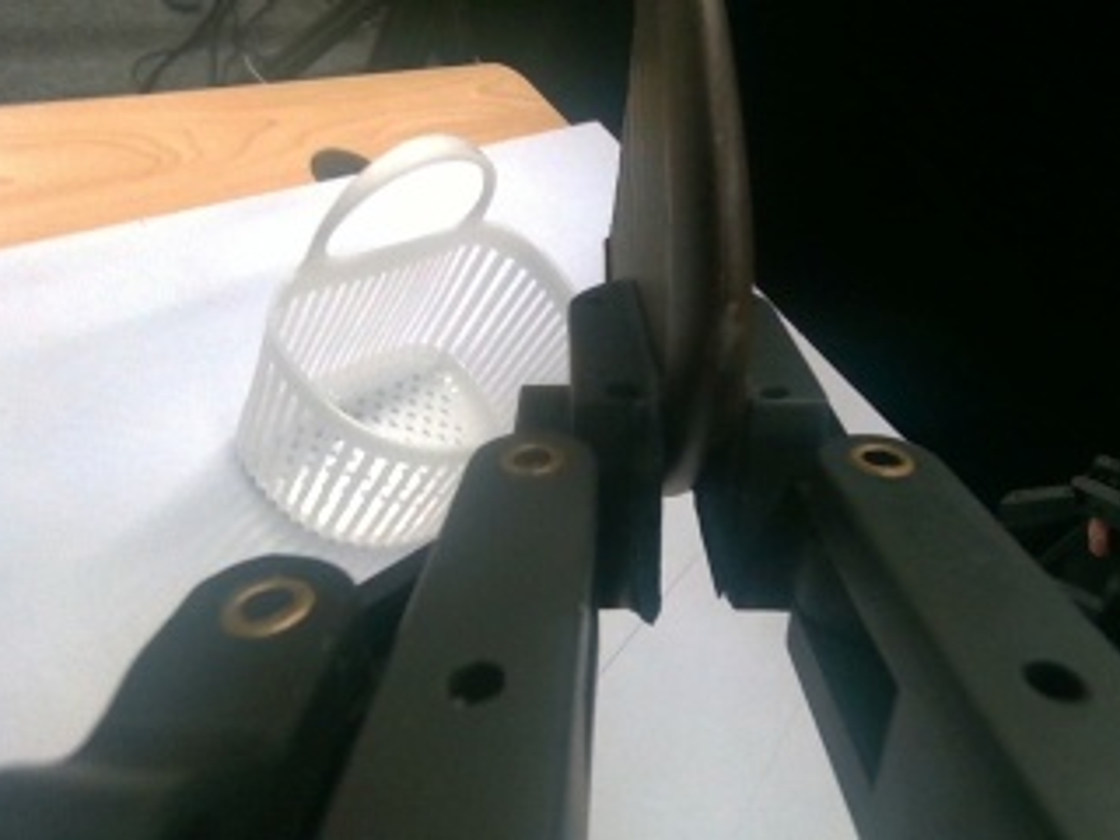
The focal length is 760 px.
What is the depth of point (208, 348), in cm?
33.6
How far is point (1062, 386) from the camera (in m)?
1.043
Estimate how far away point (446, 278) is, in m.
0.349
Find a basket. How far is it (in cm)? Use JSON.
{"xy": [414, 323], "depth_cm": 36.7}
